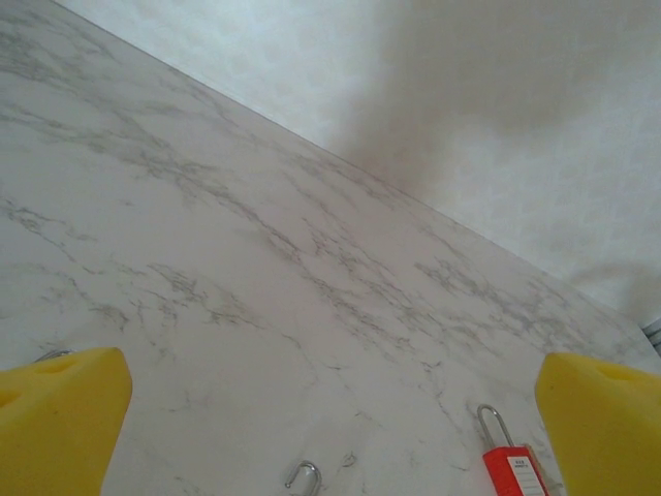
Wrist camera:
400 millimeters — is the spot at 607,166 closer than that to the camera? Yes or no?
no
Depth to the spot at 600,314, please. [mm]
~715 millimeters
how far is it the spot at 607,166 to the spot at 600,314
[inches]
~11.1 inches
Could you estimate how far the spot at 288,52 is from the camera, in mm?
~518 millimeters
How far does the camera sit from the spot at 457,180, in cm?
~61.7 centimeters
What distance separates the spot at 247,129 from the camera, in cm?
~52.5 centimeters
